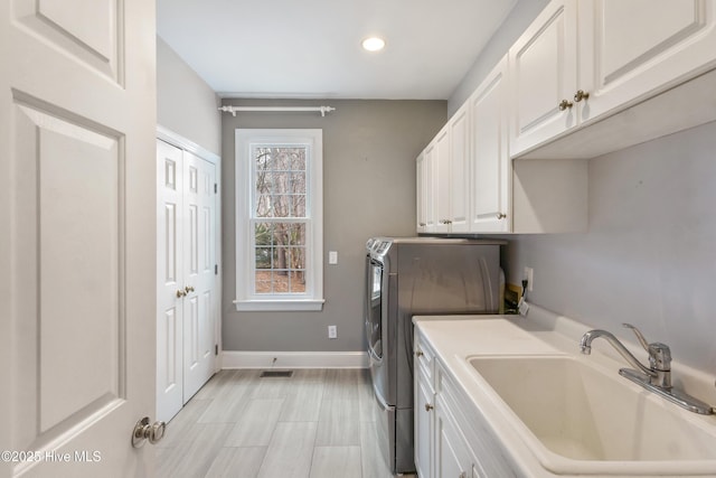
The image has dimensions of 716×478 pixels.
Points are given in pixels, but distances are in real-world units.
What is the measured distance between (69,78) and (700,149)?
157 centimetres

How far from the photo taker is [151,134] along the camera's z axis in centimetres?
89

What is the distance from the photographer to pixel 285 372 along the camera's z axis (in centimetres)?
316

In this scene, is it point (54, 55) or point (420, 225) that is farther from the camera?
point (420, 225)

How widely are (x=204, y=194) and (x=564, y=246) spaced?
270cm

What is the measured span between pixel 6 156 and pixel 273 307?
2.85m

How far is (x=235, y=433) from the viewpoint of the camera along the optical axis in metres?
2.22

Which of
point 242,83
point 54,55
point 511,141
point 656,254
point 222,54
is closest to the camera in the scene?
point 54,55

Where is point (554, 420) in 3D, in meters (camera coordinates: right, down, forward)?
(0.73, 0.67, 1.23)

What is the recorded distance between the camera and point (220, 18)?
206 centimetres

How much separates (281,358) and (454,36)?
120 inches

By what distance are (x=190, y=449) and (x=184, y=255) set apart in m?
1.31

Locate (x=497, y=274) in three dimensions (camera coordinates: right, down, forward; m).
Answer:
(0.85, 0.22, 2.02)

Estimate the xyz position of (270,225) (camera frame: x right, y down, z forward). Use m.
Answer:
(-0.88, -0.13, 3.31)

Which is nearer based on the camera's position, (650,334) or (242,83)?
(650,334)

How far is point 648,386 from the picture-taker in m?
0.98

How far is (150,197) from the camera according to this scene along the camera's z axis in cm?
87

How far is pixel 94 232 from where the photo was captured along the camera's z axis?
0.69 meters

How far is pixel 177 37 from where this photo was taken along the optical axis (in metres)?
2.25

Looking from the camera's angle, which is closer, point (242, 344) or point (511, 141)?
point (511, 141)

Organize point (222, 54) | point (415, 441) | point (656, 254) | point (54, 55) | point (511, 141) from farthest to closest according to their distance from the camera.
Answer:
1. point (222, 54)
2. point (415, 441)
3. point (511, 141)
4. point (656, 254)
5. point (54, 55)

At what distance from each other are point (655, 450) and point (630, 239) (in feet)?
2.21

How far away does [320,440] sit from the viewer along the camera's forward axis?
215cm
